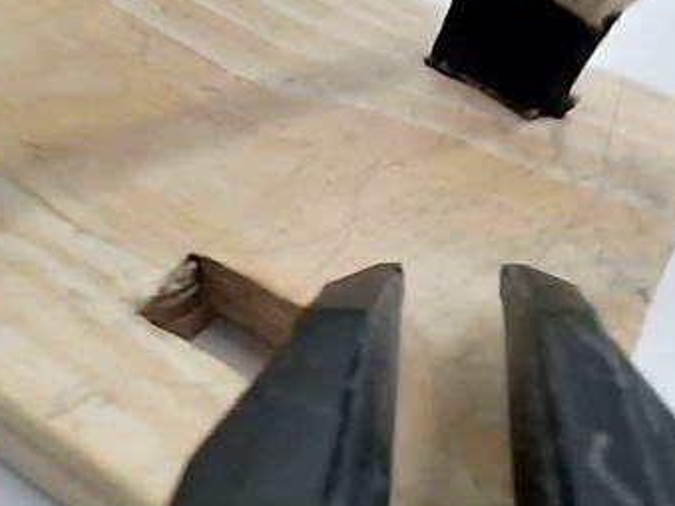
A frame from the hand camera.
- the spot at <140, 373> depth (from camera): 9.4 cm.
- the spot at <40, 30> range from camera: 15.1 cm.
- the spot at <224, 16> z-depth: 16.1 cm.
